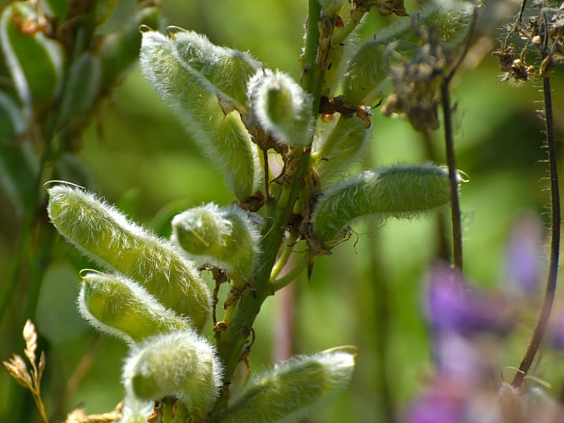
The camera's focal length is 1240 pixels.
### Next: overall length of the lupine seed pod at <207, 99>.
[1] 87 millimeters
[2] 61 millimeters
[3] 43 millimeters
[3]

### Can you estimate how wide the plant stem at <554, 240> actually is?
2 millimeters

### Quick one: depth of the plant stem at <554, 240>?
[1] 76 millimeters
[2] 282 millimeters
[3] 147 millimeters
[2]

